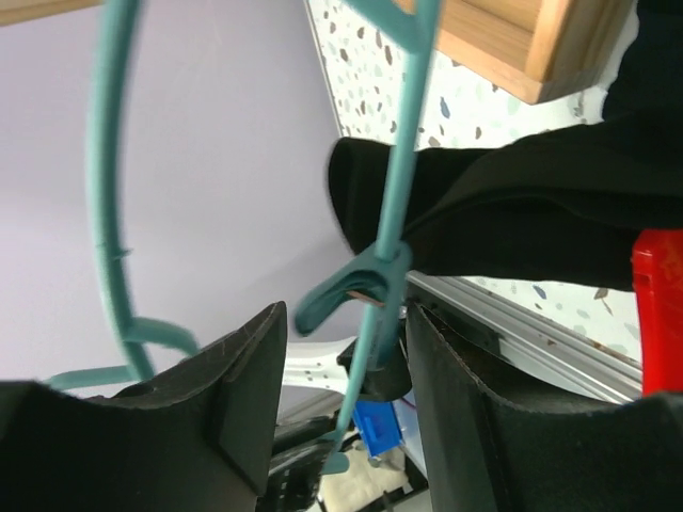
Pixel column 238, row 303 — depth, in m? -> About 0.74 metres
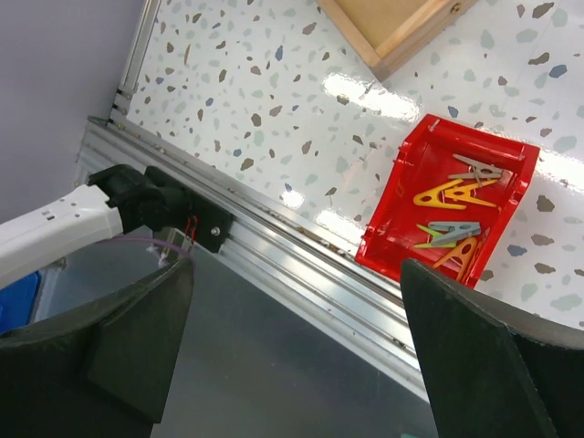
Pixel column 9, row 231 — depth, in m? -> About 0.37 metres
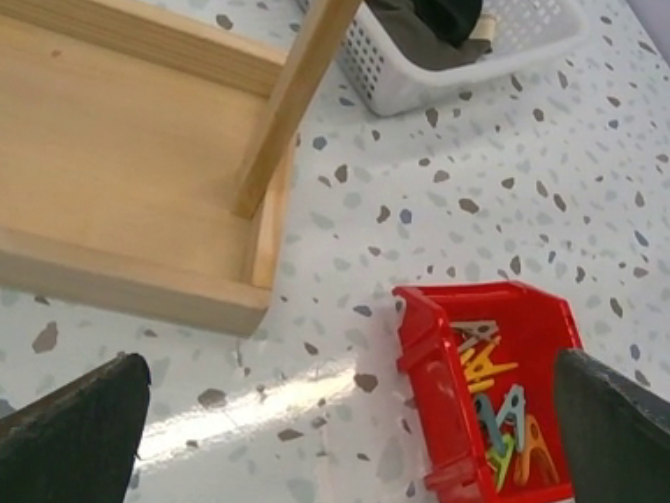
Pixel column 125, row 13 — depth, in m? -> About 0.54 metres
